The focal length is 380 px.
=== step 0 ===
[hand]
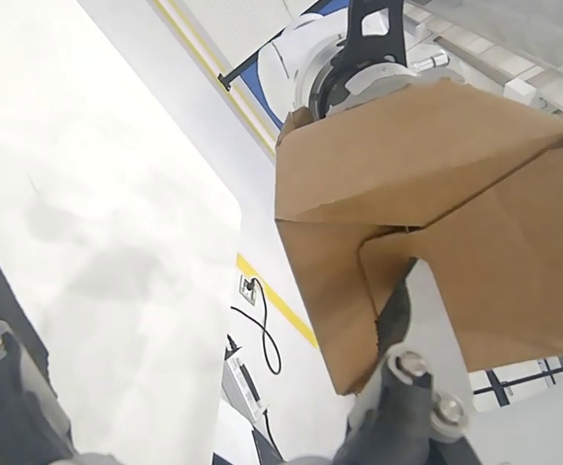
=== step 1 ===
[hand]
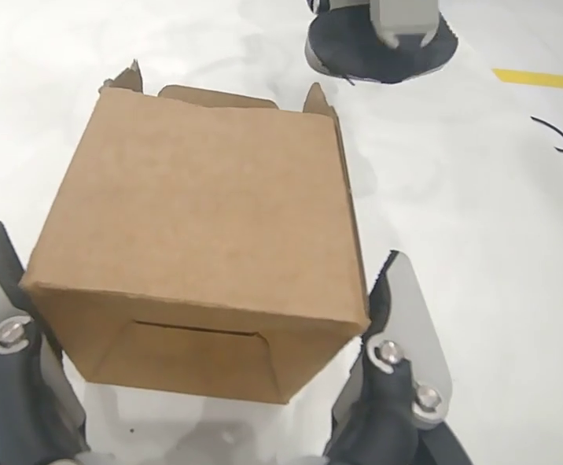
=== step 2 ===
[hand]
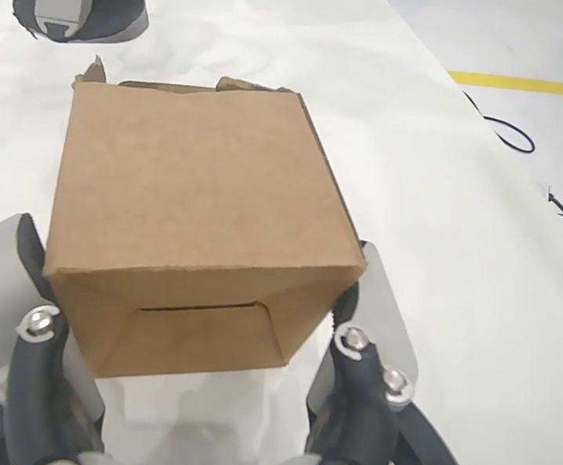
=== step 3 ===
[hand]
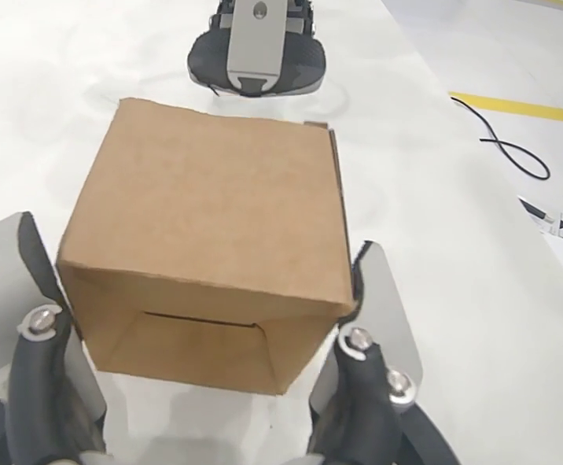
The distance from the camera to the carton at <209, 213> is 10.4 centimeters.
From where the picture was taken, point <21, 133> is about 21.7 centimeters away.
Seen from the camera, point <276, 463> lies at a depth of 14.4 centimeters.
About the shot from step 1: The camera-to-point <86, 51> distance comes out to 27.2 centimeters.
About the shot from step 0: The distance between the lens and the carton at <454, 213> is 11.5 centimeters.
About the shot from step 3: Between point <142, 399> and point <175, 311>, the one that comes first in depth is point <175, 311>.
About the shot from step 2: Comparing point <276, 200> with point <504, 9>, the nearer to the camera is point <276, 200>.
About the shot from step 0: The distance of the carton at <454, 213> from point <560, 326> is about 5.7 centimeters.
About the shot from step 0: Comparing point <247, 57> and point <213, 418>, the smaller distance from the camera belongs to point <213, 418>.
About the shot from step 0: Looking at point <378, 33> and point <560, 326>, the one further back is point <378, 33>.
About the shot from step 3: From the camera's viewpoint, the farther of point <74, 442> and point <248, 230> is point <248, 230>.
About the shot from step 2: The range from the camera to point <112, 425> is 12.7 centimeters.
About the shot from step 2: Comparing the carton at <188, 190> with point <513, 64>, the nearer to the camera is the carton at <188, 190>.
